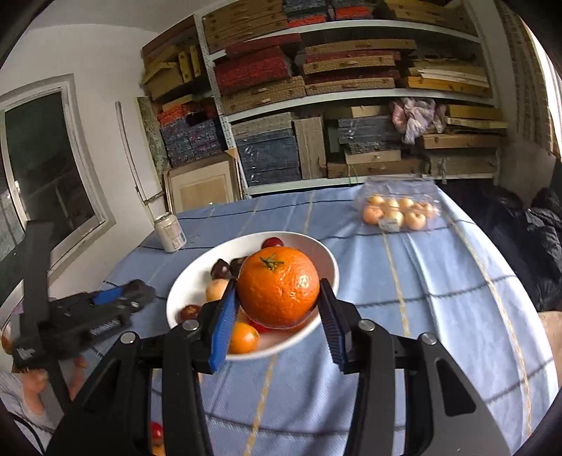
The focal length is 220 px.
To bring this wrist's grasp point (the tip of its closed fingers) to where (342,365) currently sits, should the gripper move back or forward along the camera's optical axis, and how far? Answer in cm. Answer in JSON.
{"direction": "back", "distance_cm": 6.3}

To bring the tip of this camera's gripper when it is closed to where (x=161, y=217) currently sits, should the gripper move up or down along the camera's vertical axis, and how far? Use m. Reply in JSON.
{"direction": "up", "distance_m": 0.071}

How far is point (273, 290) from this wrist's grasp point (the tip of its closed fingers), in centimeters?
2.8

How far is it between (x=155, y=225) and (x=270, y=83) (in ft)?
3.445

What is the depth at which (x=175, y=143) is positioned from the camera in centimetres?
146.1

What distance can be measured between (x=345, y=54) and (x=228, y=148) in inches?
37.94

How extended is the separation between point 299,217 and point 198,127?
1.286 metres

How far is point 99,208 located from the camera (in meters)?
1.083

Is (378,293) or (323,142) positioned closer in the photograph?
(378,293)

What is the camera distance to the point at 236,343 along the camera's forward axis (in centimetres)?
20.1

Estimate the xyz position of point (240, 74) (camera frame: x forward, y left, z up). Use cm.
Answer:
(97.4, 21.3, 88.6)

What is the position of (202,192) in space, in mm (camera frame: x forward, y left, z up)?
(1408, 517, 269)

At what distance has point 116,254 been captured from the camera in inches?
44.34

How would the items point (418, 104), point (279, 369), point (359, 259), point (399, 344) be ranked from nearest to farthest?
point (399, 344)
point (279, 369)
point (359, 259)
point (418, 104)

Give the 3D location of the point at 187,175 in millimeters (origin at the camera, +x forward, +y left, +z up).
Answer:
(1400, 635, 390)

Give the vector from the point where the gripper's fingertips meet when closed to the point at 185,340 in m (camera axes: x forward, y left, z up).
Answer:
(-0.062, 0.035, -0.004)

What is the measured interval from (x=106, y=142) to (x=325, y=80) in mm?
1449

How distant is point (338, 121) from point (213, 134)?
0.846 metres

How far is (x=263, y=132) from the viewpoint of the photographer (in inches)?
49.47

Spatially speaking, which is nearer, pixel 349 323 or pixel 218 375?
pixel 349 323

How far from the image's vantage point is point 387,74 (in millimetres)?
885

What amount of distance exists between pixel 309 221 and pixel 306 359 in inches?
12.38

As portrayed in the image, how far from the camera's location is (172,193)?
147.9 centimetres

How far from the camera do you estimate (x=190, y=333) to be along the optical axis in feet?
0.234

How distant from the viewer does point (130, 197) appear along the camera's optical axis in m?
1.249

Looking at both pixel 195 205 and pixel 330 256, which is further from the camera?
pixel 195 205

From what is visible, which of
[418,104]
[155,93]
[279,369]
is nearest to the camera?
[279,369]
